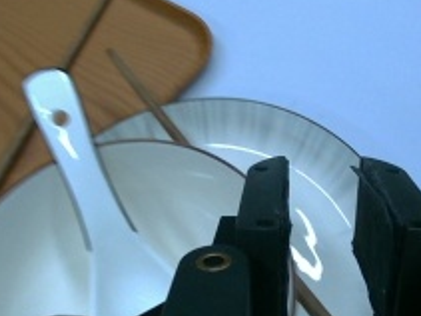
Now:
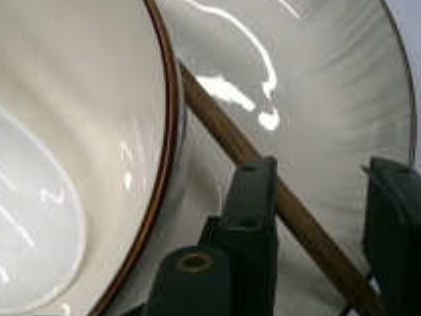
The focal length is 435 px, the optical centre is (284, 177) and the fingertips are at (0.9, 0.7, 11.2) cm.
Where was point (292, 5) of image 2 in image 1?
[325, 189]
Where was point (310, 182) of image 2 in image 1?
[343, 310]
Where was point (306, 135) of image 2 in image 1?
[339, 277]
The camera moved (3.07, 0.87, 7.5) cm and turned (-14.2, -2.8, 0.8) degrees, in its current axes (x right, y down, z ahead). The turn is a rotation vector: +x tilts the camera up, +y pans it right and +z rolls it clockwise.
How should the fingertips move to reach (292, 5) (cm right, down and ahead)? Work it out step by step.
Same point in image 1: (325, 189)
Lens distortion: small
Without the rotation = (325, 189) rotated by (14.2, 2.8, -0.8) degrees = (347, 79)
Shift in y = 79 - 5 = 74 px
Pixels from centre = 79 - 177 = -98 px
Depth = (focal length * move down - pixels from centre * move ahead) / shift = (435 * 0.87 - (-98) * 7.5) / 74 = (378.45 - (-735)) / 74 = 1113.45 / 74 = 15.0 cm
Right of the camera = (x - centre x) * depth / focal length = (292 - 284) * 15.0 / 435 = 0.3 cm
Down from the camera = (y - centre y) * depth / focal length = (5 - 177) * 15.0 / 435 = -5.9 cm
Offset = (right, down, depth) - fingertips = (0.3, -5.9, 15.0) - (0.9, 0.7, 11.2) = (-0.6, -6.6, 3.8) cm
Between the fingers? no
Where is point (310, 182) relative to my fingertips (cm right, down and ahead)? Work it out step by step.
Same point in image 1: (343, 310)
Lens distortion: small
Without the rotation = (343, 310) rotated by (14.2, 2.8, -0.8) degrees = (363, 198)
Shift in x = 363 - 310 = 53 px
Pixels from centre = 363 - 284 = 79 px
Depth = (focal length * move right - pixels from centre * move ahead) / shift = (435 * 3.07 - 79 * 7.5) / 53 = (1335.45 - 592.5) / 53 = 742.95 / 53 = 14.0 cm
Right of the camera = (x - centre x) * depth / focal length = (310 - 284) * 14.0 / 435 = 0.8 cm
Down from the camera = (y - centre y) * depth / focal length = (182 - 177) * 14.0 / 435 = 0.2 cm
Offset = (right, down, depth) - fingertips = (0.8, 0.2, 14.0) - (0.9, 0.7, 11.2) = (-0.1, -0.5, 2.8) cm
Between the fingers? no
